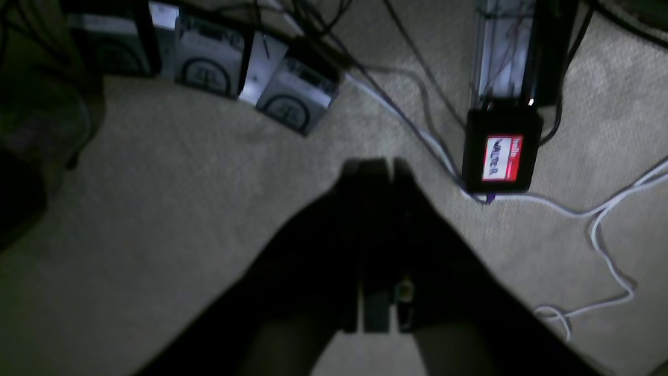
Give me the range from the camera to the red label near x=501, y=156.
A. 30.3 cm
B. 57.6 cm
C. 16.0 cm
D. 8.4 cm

B

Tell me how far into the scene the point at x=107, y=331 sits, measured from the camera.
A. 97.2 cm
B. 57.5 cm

A

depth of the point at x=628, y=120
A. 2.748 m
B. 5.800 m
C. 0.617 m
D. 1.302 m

C

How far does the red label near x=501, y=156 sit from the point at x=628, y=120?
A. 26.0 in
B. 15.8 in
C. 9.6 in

C

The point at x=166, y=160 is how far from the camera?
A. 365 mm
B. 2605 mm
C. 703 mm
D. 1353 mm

C

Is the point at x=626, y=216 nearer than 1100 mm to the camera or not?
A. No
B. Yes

B

